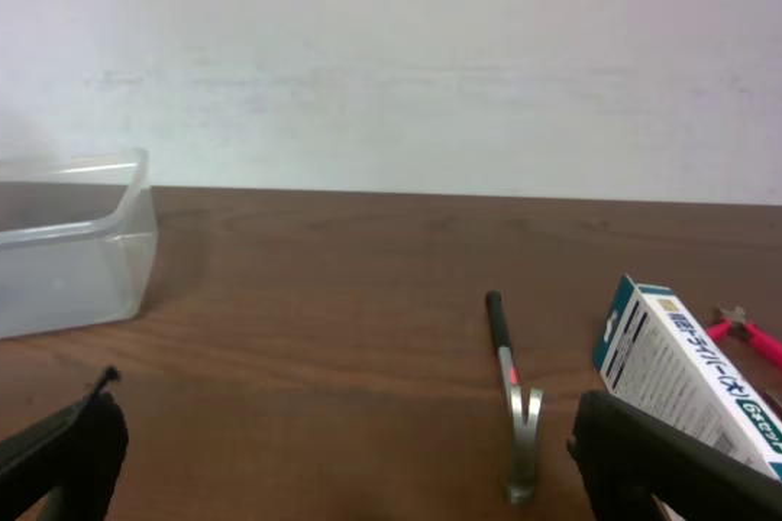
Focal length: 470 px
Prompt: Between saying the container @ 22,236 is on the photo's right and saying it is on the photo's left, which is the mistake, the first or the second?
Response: The first.

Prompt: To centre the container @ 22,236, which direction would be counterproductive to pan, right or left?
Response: Right.

